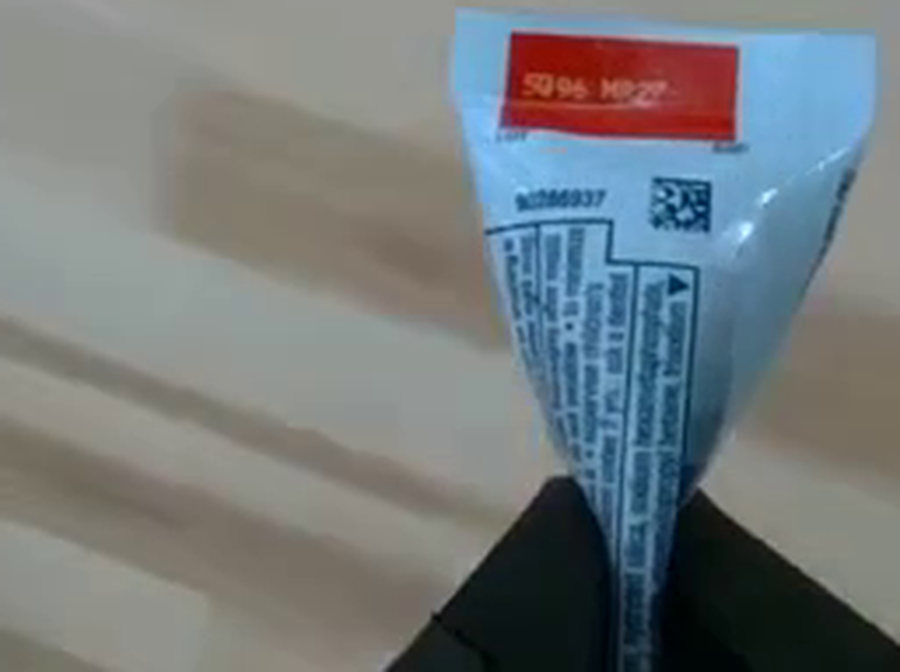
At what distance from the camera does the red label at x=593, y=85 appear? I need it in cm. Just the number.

9.1

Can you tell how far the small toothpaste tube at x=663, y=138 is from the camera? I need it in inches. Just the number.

3.6

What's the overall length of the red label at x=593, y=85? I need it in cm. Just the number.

1.8

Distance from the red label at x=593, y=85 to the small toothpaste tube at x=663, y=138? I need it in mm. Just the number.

7

